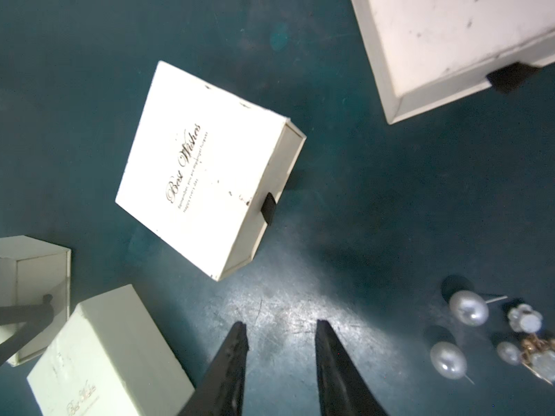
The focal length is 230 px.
How far into the scene is the mid box at [203, 169], counting from the camera? Tell me briefly.
Around 11.3 centimetres.
What's the depth of the earrings at [509, 352] in this frame? Tell me briefly.
That's 10.6 centimetres.
Does the spot at pixel [53, 33] or the spot at pixel [172, 162] sit farther from the camera? Tell me briefly.
That's the spot at pixel [53, 33].
Of the spot at pixel [100, 173] and the spot at pixel [363, 251], which sits deeper in the scene? Tell me briefly.
Probably the spot at pixel [100, 173].
